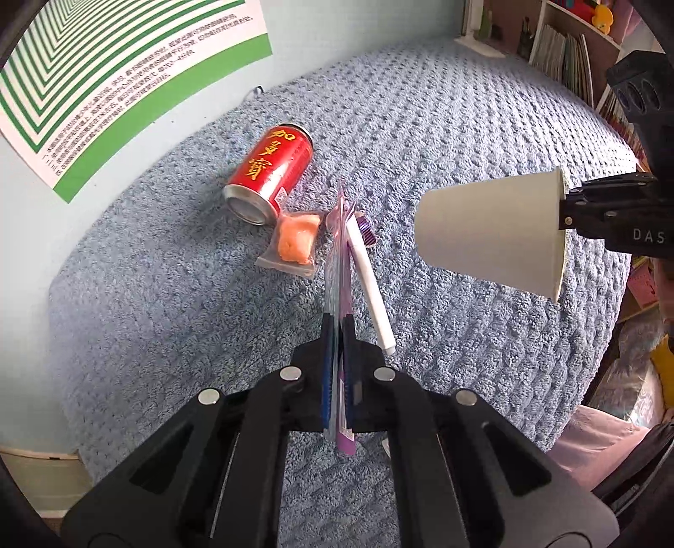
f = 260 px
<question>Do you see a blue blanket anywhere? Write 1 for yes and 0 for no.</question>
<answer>1</answer>
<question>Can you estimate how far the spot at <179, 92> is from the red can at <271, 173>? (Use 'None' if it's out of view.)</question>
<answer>12.3 inches.</answer>
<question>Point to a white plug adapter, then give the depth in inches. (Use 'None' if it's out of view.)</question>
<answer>None</answer>
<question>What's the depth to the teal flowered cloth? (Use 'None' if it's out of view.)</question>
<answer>None</answer>
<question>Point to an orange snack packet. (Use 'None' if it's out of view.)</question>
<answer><295, 245></answer>
